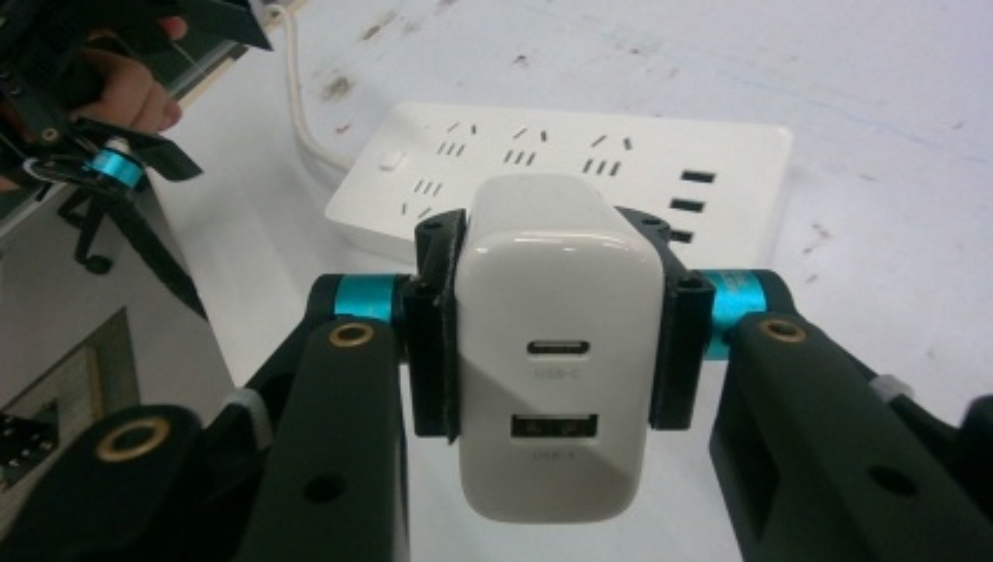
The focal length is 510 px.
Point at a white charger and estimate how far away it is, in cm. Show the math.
Position in the image: (560, 282)
Edges: (460, 348), (654, 348)
Apparent size = 654 - 460 = 194 px
Real size ~ 3.2 cm
Depth = focal length * real size / apparent size = 510 * 3.2 / 194 = 8.4 cm
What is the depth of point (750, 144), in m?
0.20
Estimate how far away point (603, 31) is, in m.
0.31
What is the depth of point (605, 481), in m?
0.09
